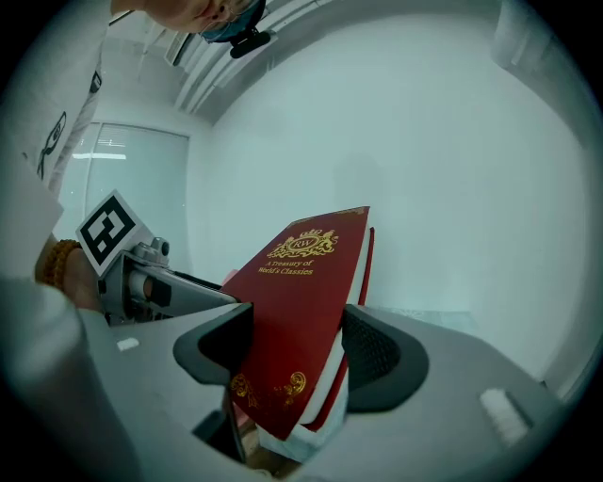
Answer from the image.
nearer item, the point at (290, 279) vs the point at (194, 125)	the point at (290, 279)
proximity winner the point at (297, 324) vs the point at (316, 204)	the point at (297, 324)
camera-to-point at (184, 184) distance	137.3 centimetres
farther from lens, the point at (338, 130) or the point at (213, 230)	the point at (213, 230)
